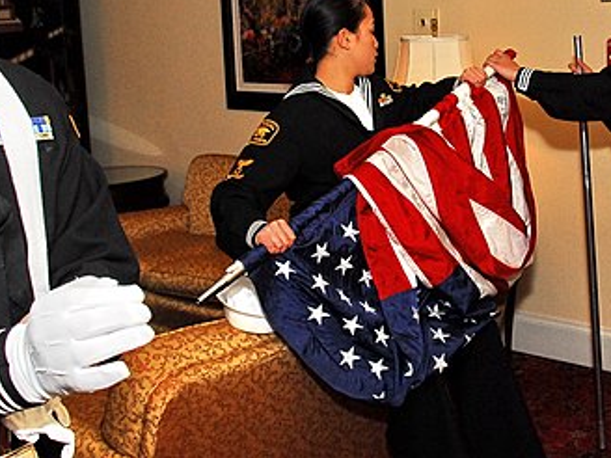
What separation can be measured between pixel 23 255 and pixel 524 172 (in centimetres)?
226

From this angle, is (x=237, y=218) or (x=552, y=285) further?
(x=552, y=285)

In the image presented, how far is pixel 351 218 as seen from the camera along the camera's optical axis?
10.6ft

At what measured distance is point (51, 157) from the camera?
1.86m

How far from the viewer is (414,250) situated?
324cm

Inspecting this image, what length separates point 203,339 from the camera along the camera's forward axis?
10.6 feet

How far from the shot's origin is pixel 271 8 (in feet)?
20.5

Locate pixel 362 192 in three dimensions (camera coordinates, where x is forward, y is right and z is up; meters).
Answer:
(3.23, 0.16, 0.10)

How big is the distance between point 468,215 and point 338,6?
2.54ft

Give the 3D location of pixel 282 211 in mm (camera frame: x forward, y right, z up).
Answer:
(5303, -100, 80)

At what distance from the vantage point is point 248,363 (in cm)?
315

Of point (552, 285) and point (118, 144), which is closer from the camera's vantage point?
point (552, 285)

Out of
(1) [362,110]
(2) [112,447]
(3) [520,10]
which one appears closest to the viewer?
(2) [112,447]

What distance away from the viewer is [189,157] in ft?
23.2

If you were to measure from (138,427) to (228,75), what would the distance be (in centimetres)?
388

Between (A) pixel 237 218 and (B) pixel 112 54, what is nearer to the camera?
(A) pixel 237 218

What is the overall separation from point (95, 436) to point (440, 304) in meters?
0.98

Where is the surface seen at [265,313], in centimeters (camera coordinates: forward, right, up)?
(326, -11, -23)

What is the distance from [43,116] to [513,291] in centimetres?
367

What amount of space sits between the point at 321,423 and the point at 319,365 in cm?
30

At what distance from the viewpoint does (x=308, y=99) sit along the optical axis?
11.9ft

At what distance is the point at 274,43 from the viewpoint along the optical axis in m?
6.28

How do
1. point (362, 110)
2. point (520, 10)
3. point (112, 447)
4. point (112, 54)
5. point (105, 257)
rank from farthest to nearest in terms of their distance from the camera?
point (112, 54)
point (520, 10)
point (362, 110)
point (112, 447)
point (105, 257)
